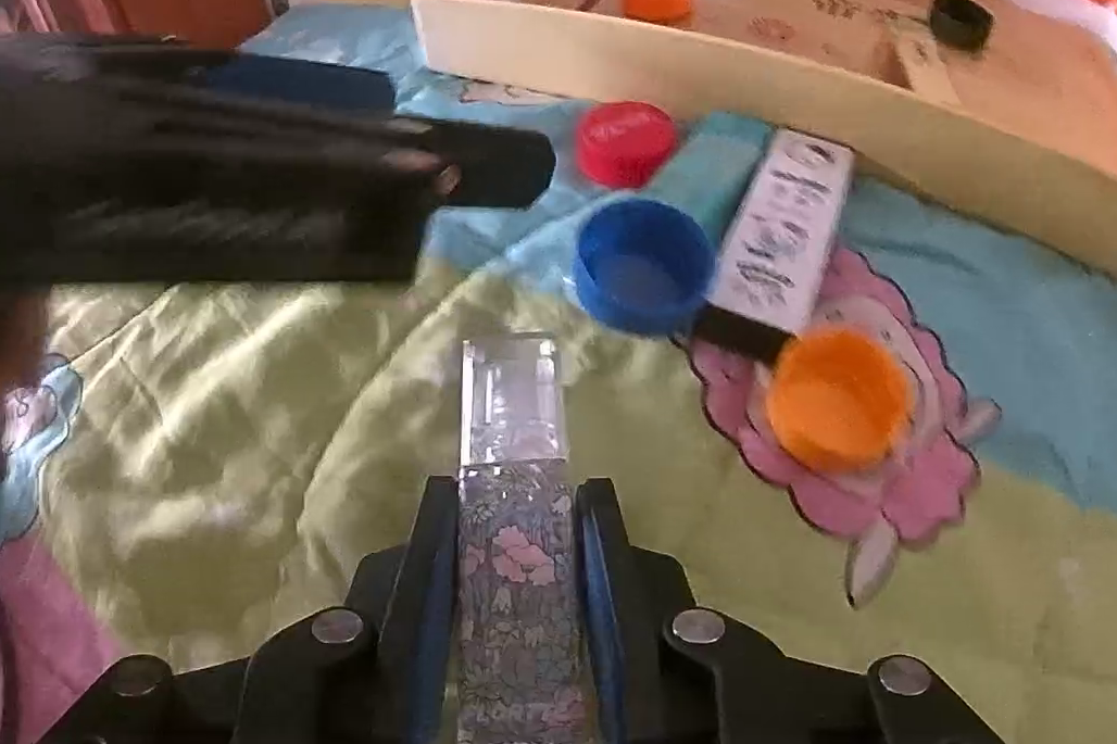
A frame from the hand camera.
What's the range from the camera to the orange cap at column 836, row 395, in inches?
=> 5.2 in.
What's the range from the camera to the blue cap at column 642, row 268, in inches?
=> 5.7 in.
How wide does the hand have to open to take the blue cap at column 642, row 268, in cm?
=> 2.9 cm.
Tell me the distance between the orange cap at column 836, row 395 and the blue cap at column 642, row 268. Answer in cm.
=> 5.1 cm.
